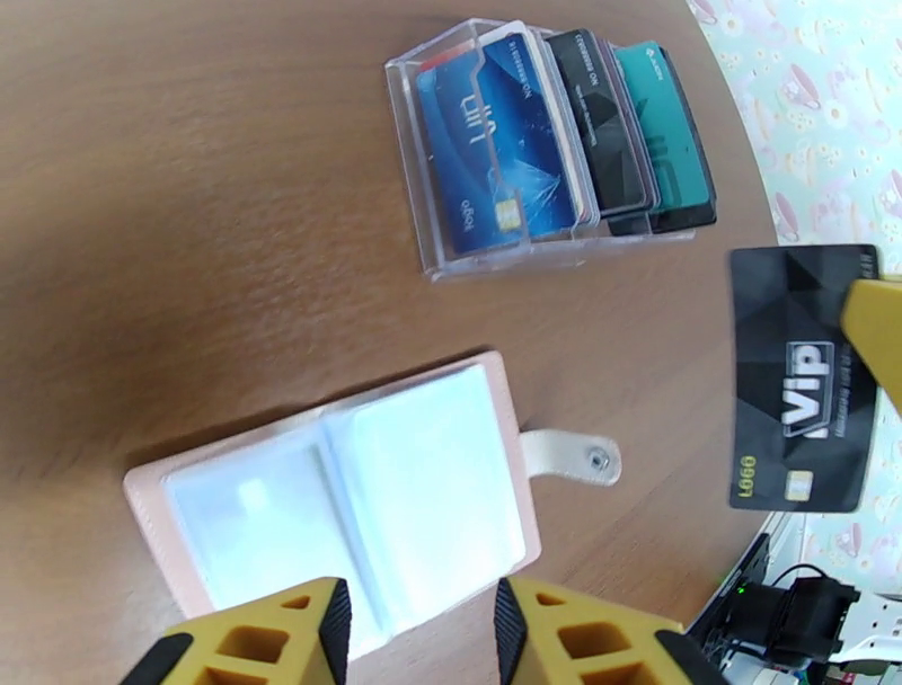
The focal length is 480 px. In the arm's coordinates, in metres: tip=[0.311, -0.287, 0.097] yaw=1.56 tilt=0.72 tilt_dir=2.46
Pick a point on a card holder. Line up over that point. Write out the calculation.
Card holder: pixel (338, 506)
Spot straight below the gripper: (322, 499)
Offset right in the image ≈ 0.006 m
Offset up in the image ≈ -0.003 m
Image right, in the arm's axes = (cos(yaw), sin(yaw)) = (cos(1.56), sin(1.56)) = (0.011, 1.000)
Image up, in the arm's axes = (-sin(yaw), cos(yaw)) = (-1.000, 0.011)
Move = offset right * image right + offset up * image up = 0.006 * (0.011, 1.000) + (-0.003) * (-1.000, 0.011) = (0.003, 0.006) m
Goal = tip + move = (0.311, -0.287) + (0.003, 0.006) = (0.314, -0.281) m
Distance to move = sqrt(0.003^2 + 0.006^2) = 0.007 m
Lined up before the move (within 0.02 m)? 0.007 < 0.02, so yes
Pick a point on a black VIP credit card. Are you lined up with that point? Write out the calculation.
Black VIP credit card: pixel (801, 377)
Spot straight below the gripper: (322, 499)
Offset right in the image ≈ 0.104 m
Offset up in the image ≈ 0.042 m
Image right, in the arm's axes = (cos(yaw), sin(yaw)) = (cos(1.56), sin(1.56)) = (0.011, 1.000)
Image up, in the arm's axes = (-sin(yaw), cos(yaw)) = (-1.000, 0.011)
Move = offset right * image right + offset up * image up = 0.104 * (0.011, 1.000) + 0.042 * (-1.000, 0.011) = (-0.041, 0.104) m
Goal = tip + move = (0.311, -0.287) + (-0.041, 0.104) = (0.270, -0.183) m
Distance to move = sqrt((-0.041)^2 + 0.104^2) = 0.112 m
Lined up (within 0.02 m)? 0.112 >= 0.02, so no
